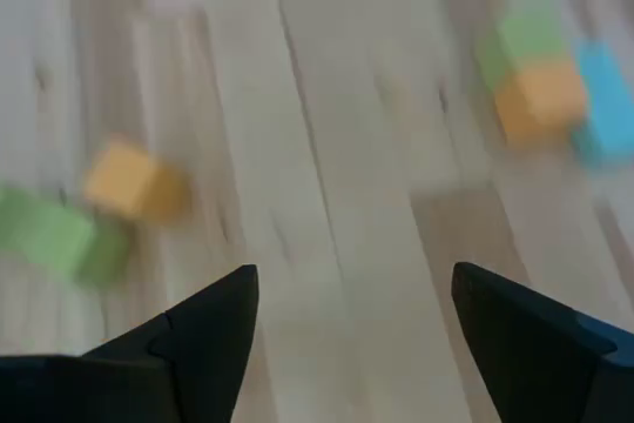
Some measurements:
Taking error as where the robot ended minus where it should be, in image x increasing rightward: if it should be at the light green block seen at (75, 244) but ended at the light blue cube seen at (613, 136), is the error positive or negative?
Options: negative | positive
Answer: positive
Dragging a cursor across the photo from the right edge to the left edge, which would it pass first, the light blue cube seen at (613, 136) or the light green block seen at (75, 244)?
Options: the light blue cube | the light green block
Answer: the light blue cube
